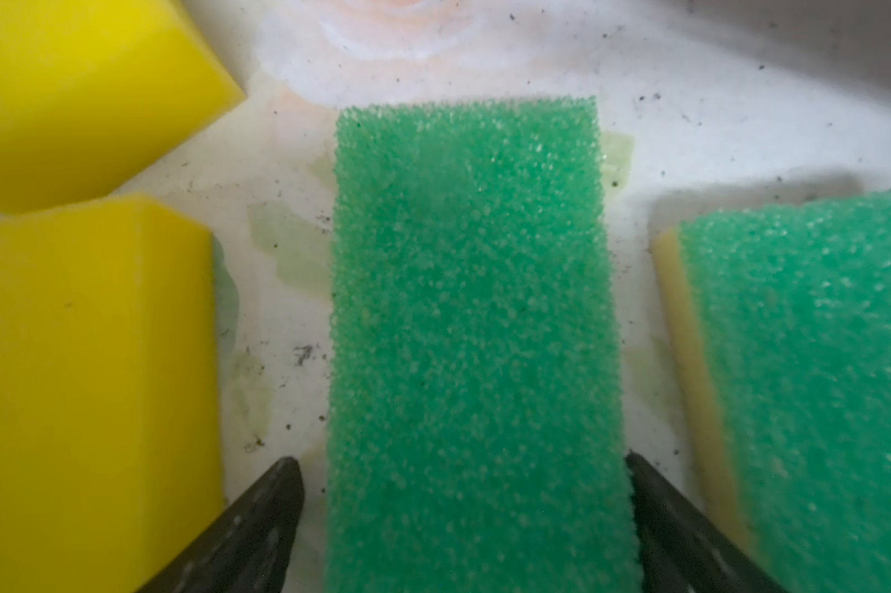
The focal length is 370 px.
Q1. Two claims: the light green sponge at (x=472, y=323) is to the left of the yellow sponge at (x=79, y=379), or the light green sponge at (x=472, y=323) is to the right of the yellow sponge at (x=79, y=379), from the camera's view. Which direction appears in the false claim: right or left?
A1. left

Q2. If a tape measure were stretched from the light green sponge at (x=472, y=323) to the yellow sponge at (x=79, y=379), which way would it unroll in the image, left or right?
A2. left

